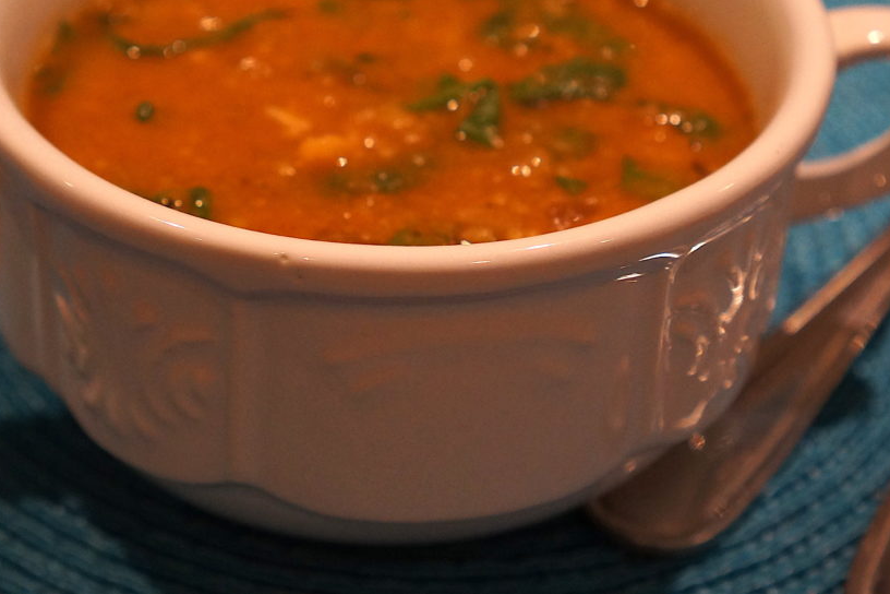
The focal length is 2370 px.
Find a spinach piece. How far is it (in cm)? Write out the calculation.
Position in the image: (189, 42)
Opposite edges: (117, 47), (286, 15)
Size in pixels = √((286 − 117)² + (47 − 15)²) = 172 px
Actual size ≈ 2.6 cm
Depth = focal length × actual size / size in pixels = 2370 × 2.6 / 172 = 35.8 cm
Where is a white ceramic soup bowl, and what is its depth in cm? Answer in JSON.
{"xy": [373, 322], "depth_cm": 29.1}
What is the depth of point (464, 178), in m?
0.334
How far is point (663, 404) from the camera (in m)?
0.315
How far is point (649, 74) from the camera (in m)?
0.363
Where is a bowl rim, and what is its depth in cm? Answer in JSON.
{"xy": [388, 258], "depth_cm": 28.7}
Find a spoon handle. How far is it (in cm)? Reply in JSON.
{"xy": [792, 375], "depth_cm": 35.7}
